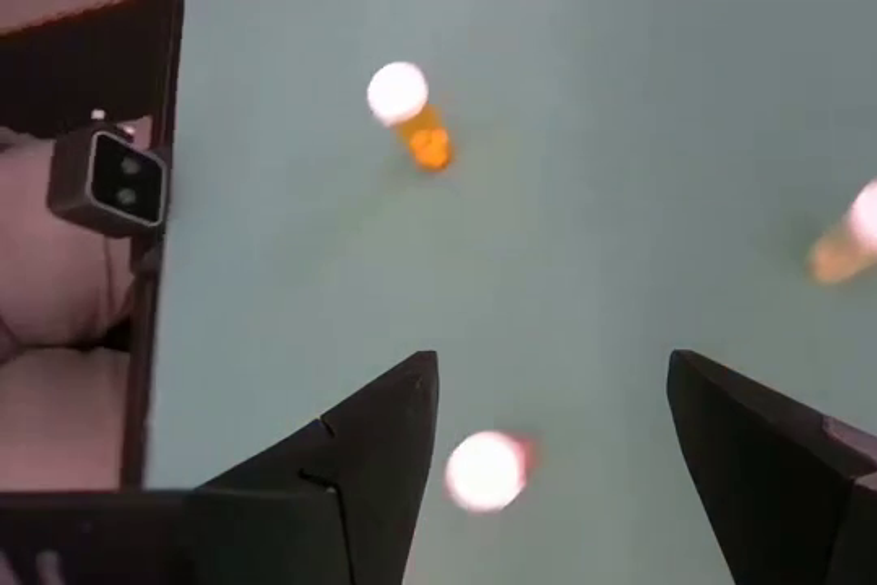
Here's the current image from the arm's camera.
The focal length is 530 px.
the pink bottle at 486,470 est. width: 3.0 cm.
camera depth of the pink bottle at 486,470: 19.0 cm.
